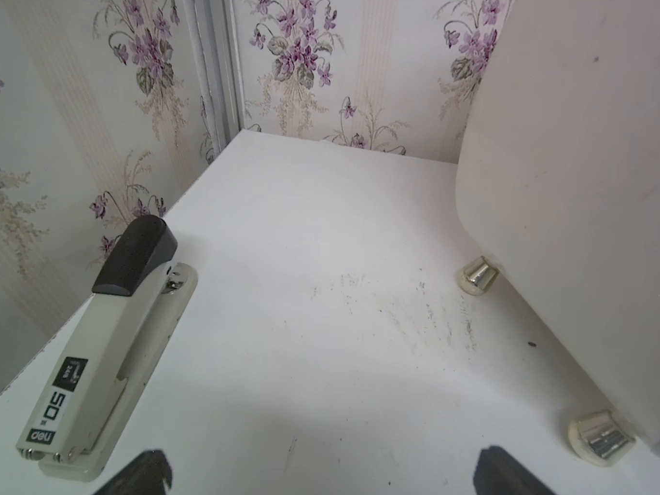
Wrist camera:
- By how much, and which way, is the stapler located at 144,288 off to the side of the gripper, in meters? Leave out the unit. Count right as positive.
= -0.115
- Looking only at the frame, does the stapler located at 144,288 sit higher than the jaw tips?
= yes
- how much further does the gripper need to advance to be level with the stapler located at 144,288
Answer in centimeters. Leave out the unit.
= 12.2
